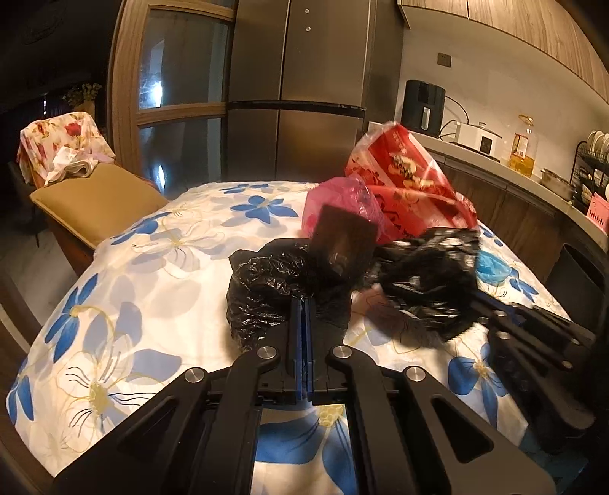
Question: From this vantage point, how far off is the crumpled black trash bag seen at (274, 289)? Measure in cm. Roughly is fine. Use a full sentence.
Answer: Along the camera's viewing axis, the crumpled black trash bag seen at (274, 289) is 12 centimeters out.

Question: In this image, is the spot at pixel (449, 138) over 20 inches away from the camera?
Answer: Yep

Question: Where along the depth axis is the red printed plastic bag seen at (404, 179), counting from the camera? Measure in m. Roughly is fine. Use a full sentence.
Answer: The red printed plastic bag seen at (404, 179) has a depth from the camera of 0.21 meters.

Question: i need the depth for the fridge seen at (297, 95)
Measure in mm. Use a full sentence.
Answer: The camera is separated from the fridge seen at (297, 95) by 817 millimeters.

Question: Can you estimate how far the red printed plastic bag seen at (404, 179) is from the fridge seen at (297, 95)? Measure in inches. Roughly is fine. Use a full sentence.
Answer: Between the fridge seen at (297, 95) and the red printed plastic bag seen at (404, 179), the distance is 33 inches.

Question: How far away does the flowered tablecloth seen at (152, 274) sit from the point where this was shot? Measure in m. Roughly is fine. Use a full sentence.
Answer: In this image, the depth of the flowered tablecloth seen at (152, 274) is roughly 0.19 meters.

